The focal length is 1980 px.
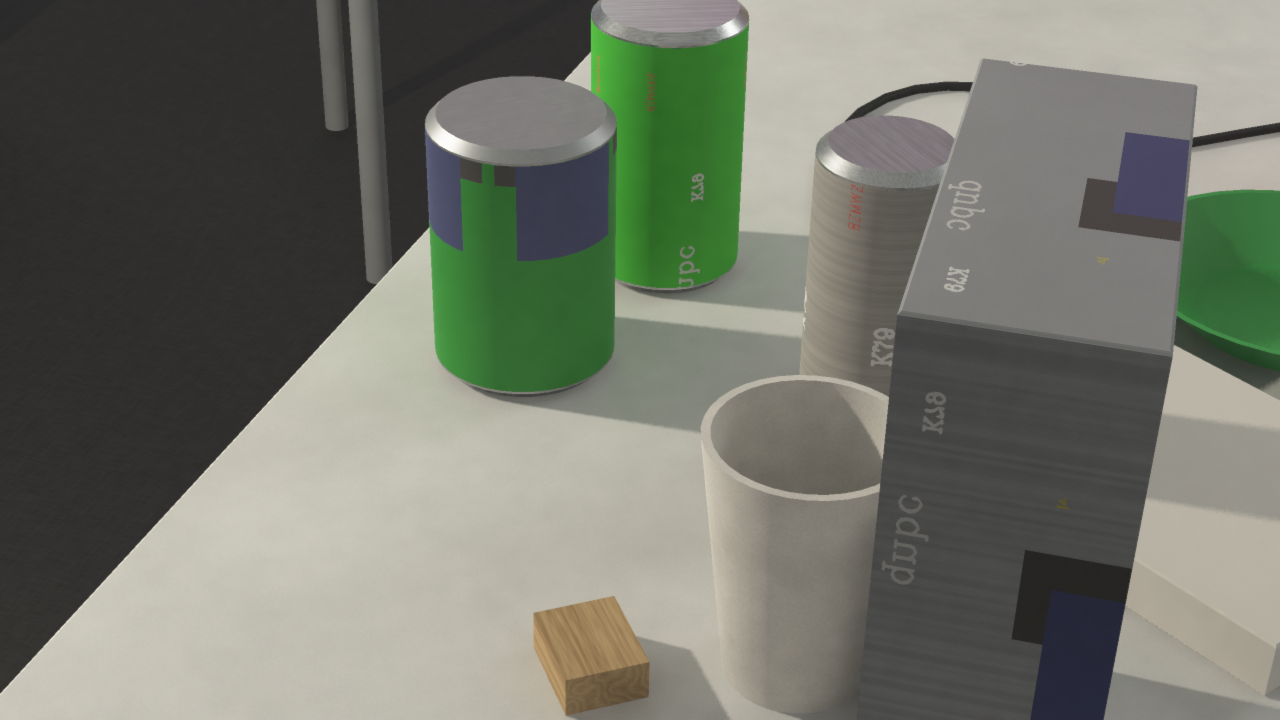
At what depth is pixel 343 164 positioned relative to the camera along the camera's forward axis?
2.324 metres

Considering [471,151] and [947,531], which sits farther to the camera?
[471,151]

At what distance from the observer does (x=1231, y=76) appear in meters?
1.071

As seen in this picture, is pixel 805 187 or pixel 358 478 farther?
pixel 805 187

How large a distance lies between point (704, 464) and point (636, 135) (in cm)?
24.8

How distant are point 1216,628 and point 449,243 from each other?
31.6 centimetres

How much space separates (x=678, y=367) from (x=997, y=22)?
0.417 m

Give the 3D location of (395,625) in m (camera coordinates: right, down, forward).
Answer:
(-0.083, 0.090, 0.672)

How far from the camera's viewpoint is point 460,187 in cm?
74.5

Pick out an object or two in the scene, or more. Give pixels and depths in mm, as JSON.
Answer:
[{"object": "box", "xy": [1028, 398], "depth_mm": 442}, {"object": "block", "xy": [591, 655], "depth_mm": 638}]

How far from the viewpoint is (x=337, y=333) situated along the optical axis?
831 mm

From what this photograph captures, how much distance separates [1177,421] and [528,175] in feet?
0.858

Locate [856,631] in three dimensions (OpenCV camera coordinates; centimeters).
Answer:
(6.8, 8.5, 62.2)

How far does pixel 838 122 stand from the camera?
3.324 ft

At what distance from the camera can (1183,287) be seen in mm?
862

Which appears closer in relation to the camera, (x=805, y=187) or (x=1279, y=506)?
(x=1279, y=506)

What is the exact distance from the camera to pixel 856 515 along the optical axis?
58.6 cm

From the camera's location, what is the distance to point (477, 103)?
2.516 feet
